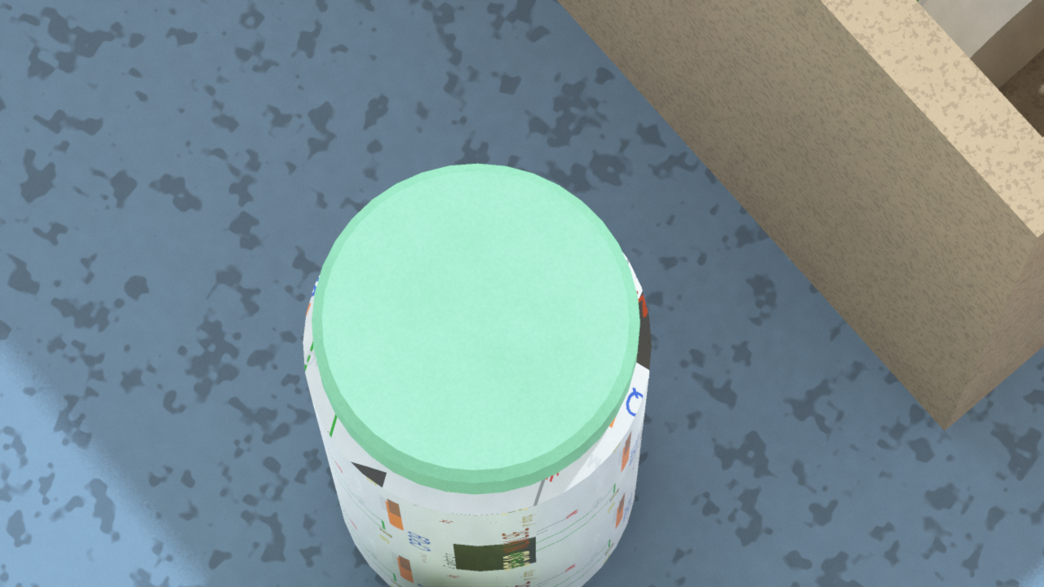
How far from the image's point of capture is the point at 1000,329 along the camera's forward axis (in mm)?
790

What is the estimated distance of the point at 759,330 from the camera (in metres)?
0.881

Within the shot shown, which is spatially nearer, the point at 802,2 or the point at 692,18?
the point at 802,2

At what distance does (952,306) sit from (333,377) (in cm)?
13.9

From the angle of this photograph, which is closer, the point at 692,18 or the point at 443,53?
the point at 692,18

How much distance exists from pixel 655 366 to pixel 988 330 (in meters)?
0.114

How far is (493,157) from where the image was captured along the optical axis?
0.891 meters

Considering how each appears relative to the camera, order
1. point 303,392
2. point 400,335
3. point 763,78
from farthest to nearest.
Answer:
point 303,392 → point 763,78 → point 400,335

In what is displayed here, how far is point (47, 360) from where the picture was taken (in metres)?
0.880

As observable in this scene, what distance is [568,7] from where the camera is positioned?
2.935 feet

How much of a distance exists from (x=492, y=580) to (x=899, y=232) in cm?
10.9

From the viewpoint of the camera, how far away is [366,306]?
72.8 centimetres

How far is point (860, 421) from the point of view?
0.876 metres

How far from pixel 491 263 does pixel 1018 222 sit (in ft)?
0.316

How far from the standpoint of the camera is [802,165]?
81.6cm

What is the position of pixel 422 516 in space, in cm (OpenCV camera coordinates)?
(-1.9, 4.2, 75.0)

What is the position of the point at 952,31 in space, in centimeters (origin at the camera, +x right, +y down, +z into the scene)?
(9.0, -5.5, 83.2)
